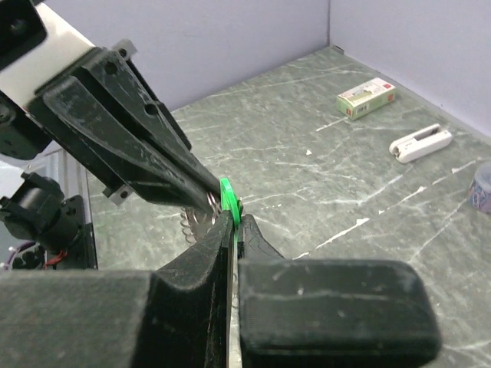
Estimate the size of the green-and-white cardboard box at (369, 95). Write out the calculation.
Real size ≈ 11.7 cm
Opposite edges: (340, 110), (391, 85)
Size in the image = √((391 - 340)² + (110 - 85)²) = 57 px
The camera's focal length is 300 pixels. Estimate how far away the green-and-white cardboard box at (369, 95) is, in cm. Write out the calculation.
Distance from the camera = focal length · real size / size in the image = 300 · 11.7 / 57 = 61.6 cm
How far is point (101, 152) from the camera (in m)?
0.192
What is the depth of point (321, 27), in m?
0.833
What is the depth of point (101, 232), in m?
0.555
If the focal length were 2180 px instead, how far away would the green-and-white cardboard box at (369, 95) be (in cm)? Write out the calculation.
Distance from the camera = focal length · real size / size in the image = 2180 · 11.7 / 57 = 447.5 cm
